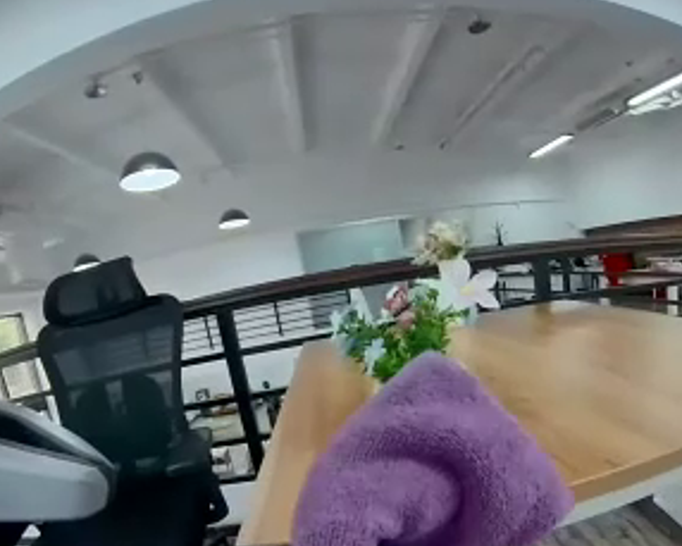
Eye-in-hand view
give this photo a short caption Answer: purple cloth and flowers by a wooden table
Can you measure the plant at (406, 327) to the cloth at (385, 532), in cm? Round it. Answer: 33
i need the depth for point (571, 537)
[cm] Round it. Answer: 89
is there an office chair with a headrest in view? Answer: yes, there's a black one on the left.
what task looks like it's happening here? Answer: it looks like someone or something is wiping or handling a cloth at a wooden table.
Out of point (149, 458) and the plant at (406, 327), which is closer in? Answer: plant at (406, 327)
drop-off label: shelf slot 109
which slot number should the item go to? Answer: it should go to shelf slot 109.
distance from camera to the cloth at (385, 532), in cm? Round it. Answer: 8
